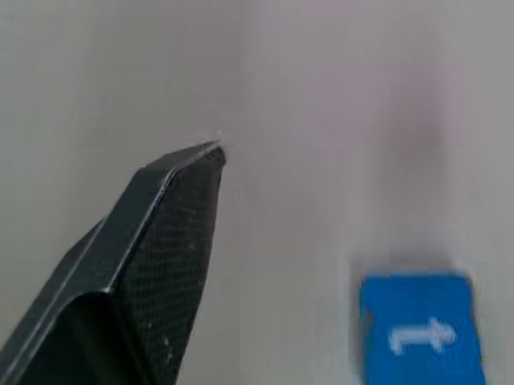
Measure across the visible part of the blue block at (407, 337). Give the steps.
Physical size ≈ 3.0 cm
Edge pixels: (364, 340), (475, 334)
Apparent size = √((475 − 364)² + (340 − 334)²) = 111 px
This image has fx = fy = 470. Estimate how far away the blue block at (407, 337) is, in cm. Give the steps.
Depth = focal length × physical size ÷ apparent size = 470 × 3.0 ÷ 111 = 12.7 cm
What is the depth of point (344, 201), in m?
0.136
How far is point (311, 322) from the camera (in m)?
0.124
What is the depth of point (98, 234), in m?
0.064
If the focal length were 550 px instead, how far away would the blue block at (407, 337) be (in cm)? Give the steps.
Depth = focal length × physical size ÷ apparent size = 550 × 3.0 ÷ 111 = 14.9 cm
